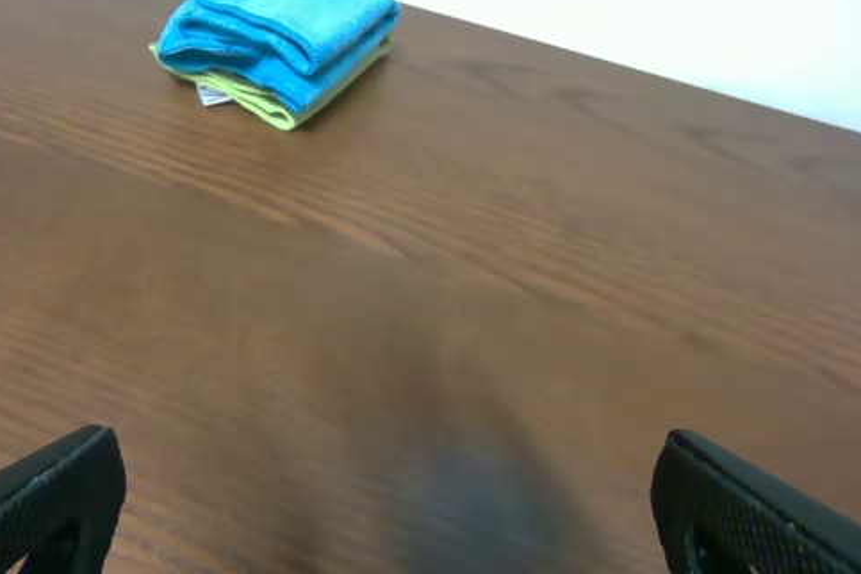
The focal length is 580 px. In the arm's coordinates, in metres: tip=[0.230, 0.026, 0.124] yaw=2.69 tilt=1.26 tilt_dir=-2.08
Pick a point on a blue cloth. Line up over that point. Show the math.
Blue cloth: pixel (278, 22)
Going straight down, the gripper lands: below the picture
Error right in the picture ≈ -0.054 m
Error up in the picture ≈ 0.302 m
Picture right, in the arm's axes = (cos(yaw), sin(yaw)) = (cos(2.69), sin(2.69)) = (-0.900, 0.436)
Picture up, in the arm's axes = (-sin(yaw), cos(yaw)) = (-0.436, -0.900)
Move = error right · picture right + error up · picture up = -0.054 · (-0.900, 0.436) + 0.302 · (-0.436, -0.900) = (-0.083, -0.295) m
New position = tip + move = (0.230, 0.026) + (-0.083, -0.295) = (0.147, -0.269) m
Length of the move = √((-0.083)² + (-0.295)²) = 0.306 m
Lined up to begin with (within 0.02 m)? 0.306 ≥ 0.02, so no
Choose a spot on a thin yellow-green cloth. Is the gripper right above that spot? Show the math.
Thin yellow-green cloth: pixel (250, 95)
Going straight down, the gripper lands: below the picture
Error right in the picture ≈ -0.069 m
Error up in the picture ≈ 0.302 m
Picture right, in the arm's axes = (cos(yaw), sin(yaw)) = (cos(2.69), sin(2.69)) = (-0.900, 0.436)
Picture up, in the arm's axes = (-sin(yaw), cos(yaw)) = (-0.436, -0.900)
Move = error right · picture right + error up · picture up = -0.069 · (-0.900, 0.436) + 0.302 · (-0.436, -0.900) = (-0.070, -0.302) m
New position = tip + move = (0.230, 0.026) + (-0.070, -0.302) = (0.160, -0.276) m
Length of the move = √((-0.070)² + (-0.302)²) = 0.310 m
Lined up (within 0.02 m)? 0.310 ≥ 0.02, so no
